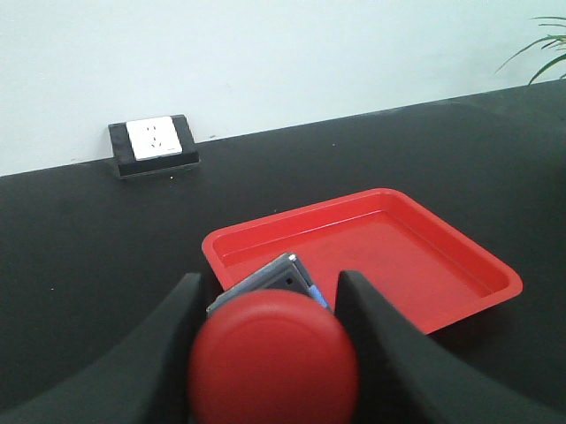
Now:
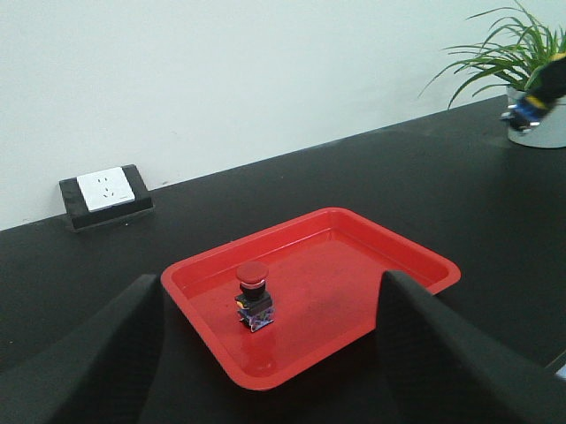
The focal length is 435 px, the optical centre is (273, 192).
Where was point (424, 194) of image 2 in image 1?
[488, 183]
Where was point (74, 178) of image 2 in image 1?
[123, 124]
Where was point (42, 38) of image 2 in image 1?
out of view
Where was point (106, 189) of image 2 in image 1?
[154, 138]
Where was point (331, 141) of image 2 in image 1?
[390, 109]
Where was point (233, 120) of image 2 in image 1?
[290, 77]
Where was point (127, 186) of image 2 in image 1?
[175, 138]
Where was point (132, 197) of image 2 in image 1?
[179, 149]
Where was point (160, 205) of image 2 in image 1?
[206, 160]
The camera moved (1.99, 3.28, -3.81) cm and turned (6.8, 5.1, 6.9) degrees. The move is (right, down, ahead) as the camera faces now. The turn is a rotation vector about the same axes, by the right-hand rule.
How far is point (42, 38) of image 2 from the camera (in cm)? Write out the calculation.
Match in image 1: out of view, so can't triangulate
Estimated depth ≈ 75.6 cm
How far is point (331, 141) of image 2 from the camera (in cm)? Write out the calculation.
Match in image 1: (390, 109)
Lens distortion: small
With the camera's turn undone = (390, 109) rotated by (-6.8, -5.1, -6.9) degrees = (340, 152)
Parallax in y = 152 - 141 = 11 px
Pixels from centre = 152 - 192 = -40 px
Depth = (focal length × move down - pixels from centre × move ahead) / parallax = (435 × 3.28 - (-40) × (-3.81)) / 11 = (1426.8 - 152.4) / 11 = 1274.4 / 11 = 115.9 cm
